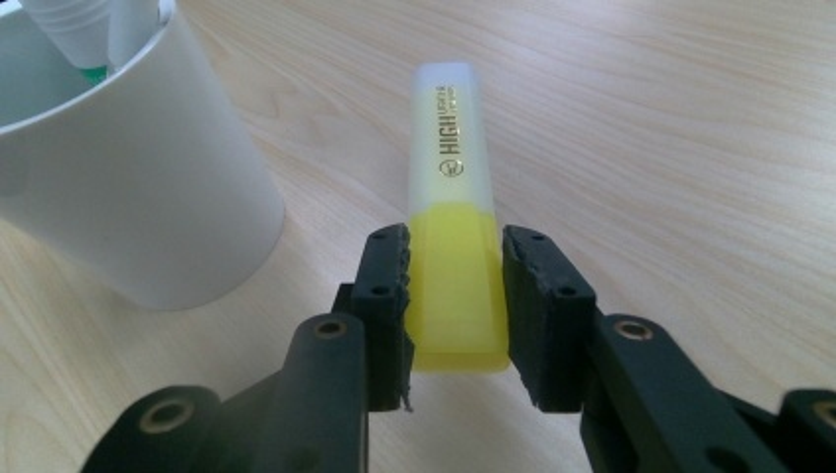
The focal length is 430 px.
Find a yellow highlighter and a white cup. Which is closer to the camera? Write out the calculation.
Yellow highlighter: at (456, 318), depth ≈ 9.1 cm
White cup: at (137, 186), depth ≈ 12.9 cm
Comparison: 9.1 < 12.9
Answer: yellow highlighter
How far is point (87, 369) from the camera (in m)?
0.168
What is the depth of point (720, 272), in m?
0.160
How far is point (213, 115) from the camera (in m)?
0.144
